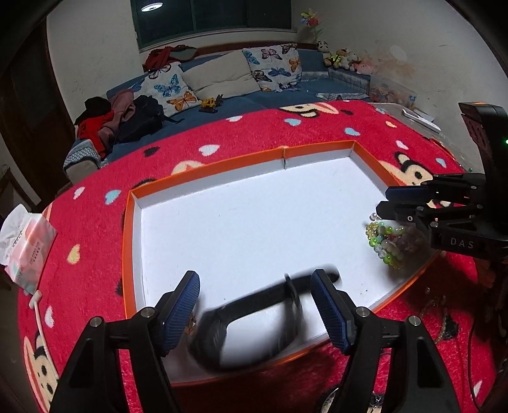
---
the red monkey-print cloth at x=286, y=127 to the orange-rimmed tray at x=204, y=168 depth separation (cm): 10.6
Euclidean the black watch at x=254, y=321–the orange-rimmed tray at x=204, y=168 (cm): 15.8
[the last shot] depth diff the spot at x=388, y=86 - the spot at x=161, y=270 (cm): 98.5
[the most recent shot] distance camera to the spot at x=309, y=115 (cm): 34.3
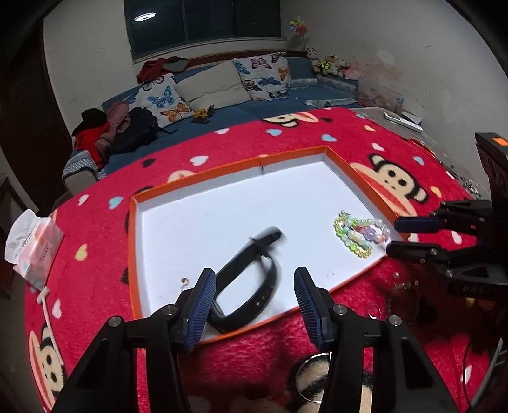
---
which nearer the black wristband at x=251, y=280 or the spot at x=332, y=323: spot at x=332, y=323
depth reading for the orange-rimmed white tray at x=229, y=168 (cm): 25.5
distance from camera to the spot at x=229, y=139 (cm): 35.5
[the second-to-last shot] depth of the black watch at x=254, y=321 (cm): 13.8
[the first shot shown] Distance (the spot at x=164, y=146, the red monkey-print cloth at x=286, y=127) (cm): 21.3
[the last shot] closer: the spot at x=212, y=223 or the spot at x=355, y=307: spot at x=355, y=307
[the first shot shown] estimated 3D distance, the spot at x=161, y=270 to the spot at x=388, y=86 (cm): 208.9
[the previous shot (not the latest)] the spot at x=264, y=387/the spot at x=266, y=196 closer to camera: spot at x=264, y=387
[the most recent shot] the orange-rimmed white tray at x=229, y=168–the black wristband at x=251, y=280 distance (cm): 14.8
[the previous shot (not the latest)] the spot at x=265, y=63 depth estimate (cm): 131.9
